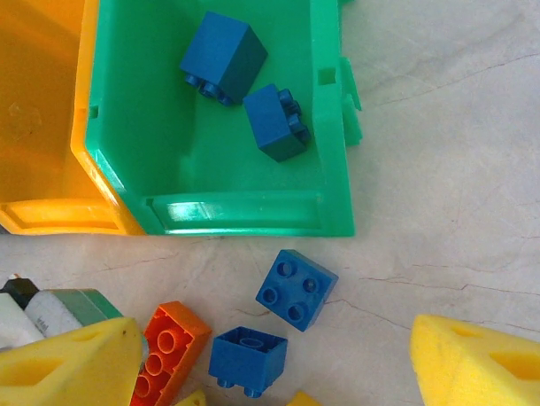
[INFO] camera-to-green bin located at (x=247, y=210) distance: 17.2cm
[INFO] the spot at (x=176, y=105) vs the spot at (x=62, y=386) closest: The spot at (x=62, y=386)
[INFO] depth diff the spot at (x=22, y=275) - the spot at (x=86, y=360): 21.9cm
[INFO] distance from camera to the spot at (x=39, y=344): 7.4cm
[INFO] Distance (the spot at (x=86, y=360), the green bin located at (x=247, y=210)): 11.1cm
[INFO] 3D distance between the spot at (x=348, y=275) and the spot at (x=62, y=386): 15.2cm
[INFO] est. distance the spot at (x=503, y=260) to the spot at (x=176, y=105): 19.8cm
[INFO] distance from camera to the spot at (x=503, y=260): 16.5cm
